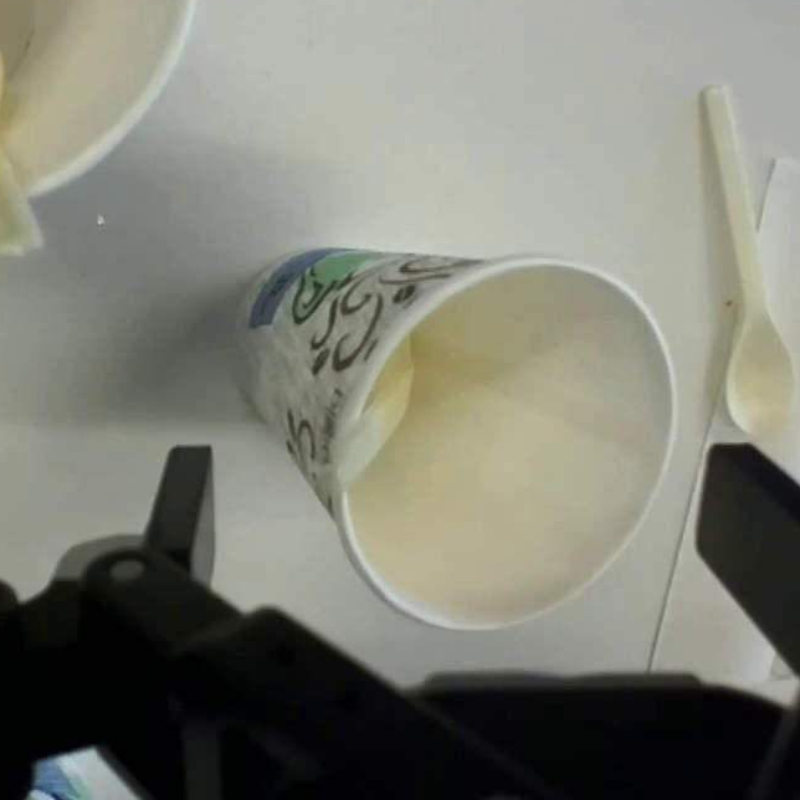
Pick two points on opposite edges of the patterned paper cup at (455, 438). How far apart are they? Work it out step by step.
Real span ≈ 8.0 cm
Endpoints: (448, 627), (462, 258)
Span in the image = √((462 − 448)² + (627 − 258)²) = 369 px
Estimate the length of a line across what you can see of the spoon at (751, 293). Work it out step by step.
Real span ≈ 12.1 cm
Endpoints: (740, 148), (763, 436)
Span in the image = √((763 − 740)² + (436 − 148)²) = 289 px
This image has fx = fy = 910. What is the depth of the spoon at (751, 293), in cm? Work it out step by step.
Distance from the camera = focal length × real span / span in the image = 910 × 12.1 / 289 = 38.1 cm
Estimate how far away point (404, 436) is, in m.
0.278
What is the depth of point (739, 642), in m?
0.426
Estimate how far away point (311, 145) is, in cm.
28.3
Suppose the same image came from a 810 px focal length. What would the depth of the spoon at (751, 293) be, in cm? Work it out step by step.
Distance from the camera = focal length × real span / span in the image = 810 × 12.1 / 289 = 33.9 cm
